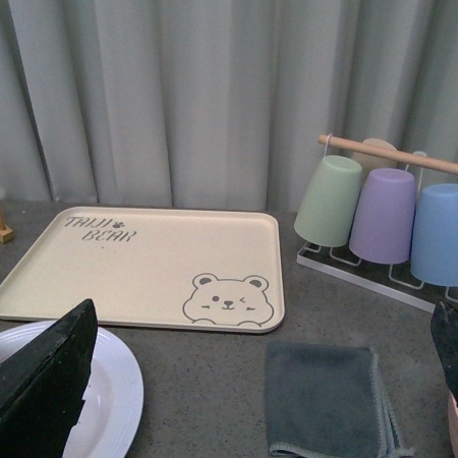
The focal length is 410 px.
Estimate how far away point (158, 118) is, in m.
0.66
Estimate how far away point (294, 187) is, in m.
0.74
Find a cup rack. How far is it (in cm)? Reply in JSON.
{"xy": [337, 262], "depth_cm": 59.7}
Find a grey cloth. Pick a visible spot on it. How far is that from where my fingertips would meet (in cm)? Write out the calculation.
Where the fingertips would meet: pixel (255, 310), depth ≈ 10.0 cm
Grey cloth: pixel (328, 404), depth ≈ 39.5 cm
Ahead = object depth - fingertip depth = 39.5 - 10.0 = 29.5 cm
Right of the fingertips ≈ 9.5 cm
Down from the fingertips ≈ 15.9 cm
Straight-line distance = sqrt(ahead^2 + right^2 + down^2) = sqrt(29.5^2 + 9.5^2 + 15.9^2) = 34.8 cm
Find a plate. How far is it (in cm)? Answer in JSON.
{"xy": [104, 433], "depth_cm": 35.6}
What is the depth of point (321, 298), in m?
0.54
